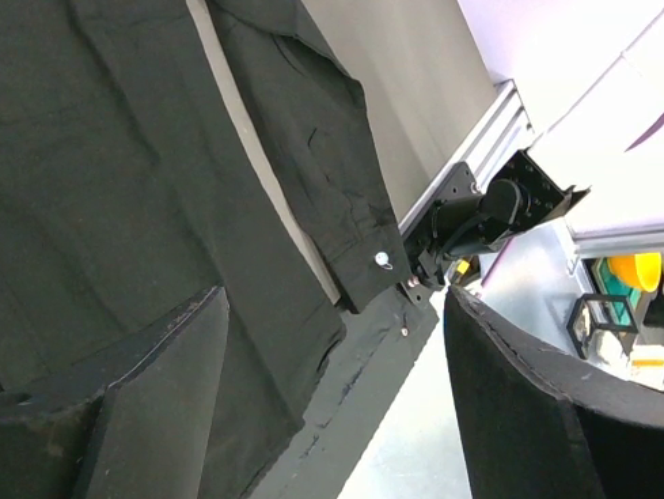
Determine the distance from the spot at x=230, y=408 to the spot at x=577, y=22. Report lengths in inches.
Approximately 24.5 in
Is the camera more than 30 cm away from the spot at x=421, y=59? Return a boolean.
True
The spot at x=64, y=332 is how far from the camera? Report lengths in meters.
Approximately 0.308 m
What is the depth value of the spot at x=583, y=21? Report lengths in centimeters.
Approximately 65.5 cm
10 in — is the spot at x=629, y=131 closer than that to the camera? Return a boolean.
False
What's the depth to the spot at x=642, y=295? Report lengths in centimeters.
Approximately 96.0 cm
